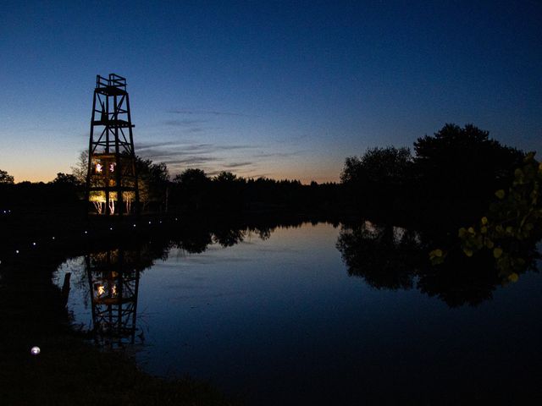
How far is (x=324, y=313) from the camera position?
18.1 m

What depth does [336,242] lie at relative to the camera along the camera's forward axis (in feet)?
144

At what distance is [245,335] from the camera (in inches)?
591

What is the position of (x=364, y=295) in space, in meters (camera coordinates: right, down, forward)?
(4.61, 4.57, 21.19)

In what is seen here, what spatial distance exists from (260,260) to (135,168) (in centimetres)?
2359

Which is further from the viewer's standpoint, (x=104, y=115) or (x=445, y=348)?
(x=104, y=115)

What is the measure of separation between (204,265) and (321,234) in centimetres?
2442

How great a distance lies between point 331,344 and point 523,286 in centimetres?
1461

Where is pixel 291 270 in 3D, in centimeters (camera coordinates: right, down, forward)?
(137, 446, 2850)

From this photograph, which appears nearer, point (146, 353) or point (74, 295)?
point (146, 353)

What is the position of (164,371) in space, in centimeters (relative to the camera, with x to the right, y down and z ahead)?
(-284, 452, 1150)

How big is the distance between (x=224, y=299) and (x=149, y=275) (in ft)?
24.4

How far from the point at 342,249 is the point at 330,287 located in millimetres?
15520

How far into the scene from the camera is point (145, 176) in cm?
6391

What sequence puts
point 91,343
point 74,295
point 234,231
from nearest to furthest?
point 91,343, point 74,295, point 234,231

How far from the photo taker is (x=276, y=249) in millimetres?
39438

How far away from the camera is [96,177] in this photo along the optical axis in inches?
1954

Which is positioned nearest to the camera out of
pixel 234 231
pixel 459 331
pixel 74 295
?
pixel 459 331

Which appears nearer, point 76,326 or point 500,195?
point 500,195

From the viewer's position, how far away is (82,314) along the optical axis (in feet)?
55.8

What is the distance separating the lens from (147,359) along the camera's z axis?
12.4 meters

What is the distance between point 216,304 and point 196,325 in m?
3.16

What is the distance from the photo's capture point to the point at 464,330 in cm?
1564
